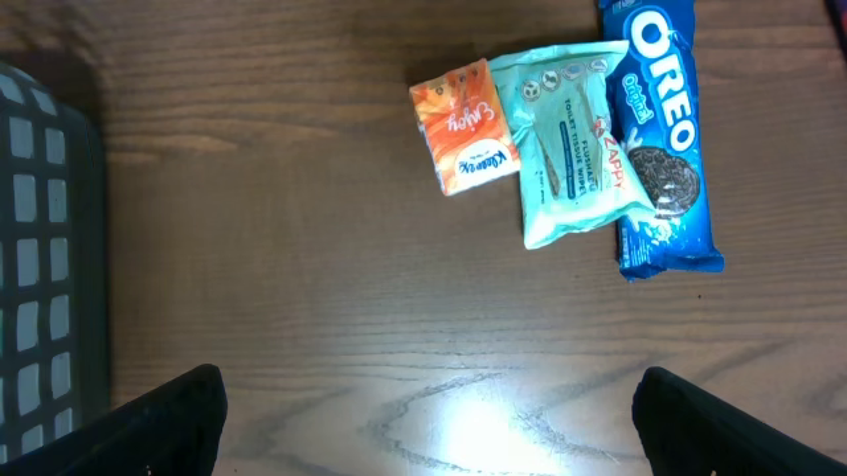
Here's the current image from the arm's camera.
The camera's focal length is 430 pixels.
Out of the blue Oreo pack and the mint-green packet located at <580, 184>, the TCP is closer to the mint-green packet.
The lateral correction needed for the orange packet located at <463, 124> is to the right.
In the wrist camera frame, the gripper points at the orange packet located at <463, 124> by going up.
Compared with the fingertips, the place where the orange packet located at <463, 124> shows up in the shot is higher.
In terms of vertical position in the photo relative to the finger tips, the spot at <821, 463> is further down.
